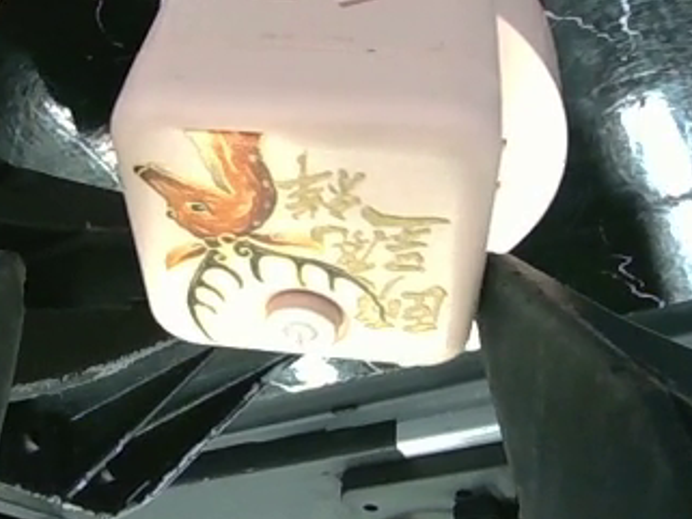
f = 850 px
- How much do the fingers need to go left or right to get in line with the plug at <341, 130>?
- 0.5 in right
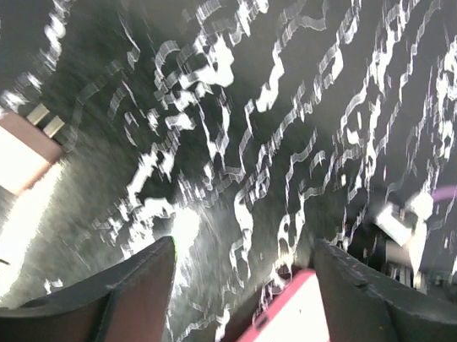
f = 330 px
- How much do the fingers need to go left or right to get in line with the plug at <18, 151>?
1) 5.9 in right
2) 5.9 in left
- 2
